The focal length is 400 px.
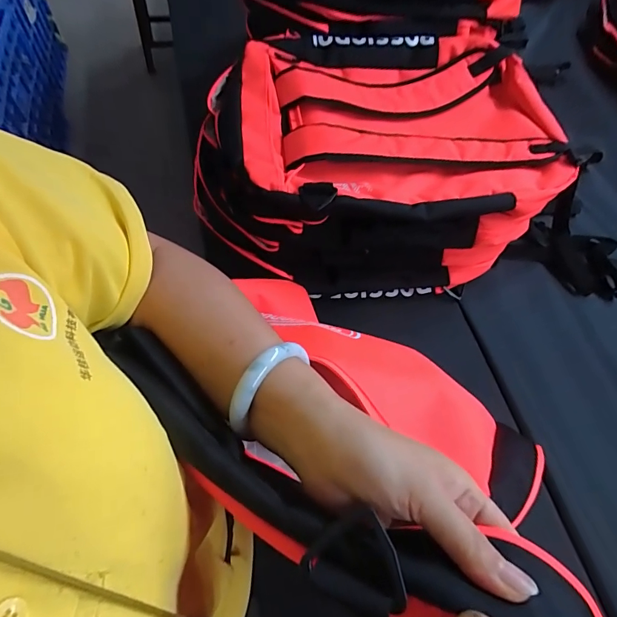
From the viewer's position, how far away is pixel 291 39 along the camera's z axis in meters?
0.716

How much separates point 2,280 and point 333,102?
599 millimetres

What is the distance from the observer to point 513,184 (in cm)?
57.0

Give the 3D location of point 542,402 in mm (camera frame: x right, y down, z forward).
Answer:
(431, 172, 736)

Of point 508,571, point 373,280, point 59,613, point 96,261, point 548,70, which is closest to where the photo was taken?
point 59,613

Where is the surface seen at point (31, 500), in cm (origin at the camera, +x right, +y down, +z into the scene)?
(-11.0, 7.6, 15.9)

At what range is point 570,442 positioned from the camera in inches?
28.14

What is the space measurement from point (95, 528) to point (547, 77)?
1297 millimetres

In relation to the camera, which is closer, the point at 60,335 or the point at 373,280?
the point at 60,335

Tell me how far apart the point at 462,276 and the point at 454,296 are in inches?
1.56

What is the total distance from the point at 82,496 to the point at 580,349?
798mm

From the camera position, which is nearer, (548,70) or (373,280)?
(373,280)

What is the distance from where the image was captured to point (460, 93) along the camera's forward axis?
0.736m

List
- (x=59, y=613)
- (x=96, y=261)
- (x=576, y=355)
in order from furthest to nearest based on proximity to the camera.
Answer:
(x=576, y=355)
(x=96, y=261)
(x=59, y=613)

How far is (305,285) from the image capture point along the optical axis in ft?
2.097

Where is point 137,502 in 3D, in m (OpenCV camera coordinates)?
(-0.082, 0.094, 0.193)

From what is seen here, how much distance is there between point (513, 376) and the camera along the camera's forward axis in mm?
747

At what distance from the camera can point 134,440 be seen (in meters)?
0.202

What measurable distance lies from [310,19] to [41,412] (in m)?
0.806

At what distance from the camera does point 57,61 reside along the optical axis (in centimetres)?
202.0

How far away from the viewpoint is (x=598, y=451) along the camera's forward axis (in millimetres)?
695

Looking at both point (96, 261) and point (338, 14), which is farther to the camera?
point (338, 14)

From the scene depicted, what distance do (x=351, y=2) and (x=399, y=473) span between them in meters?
0.813
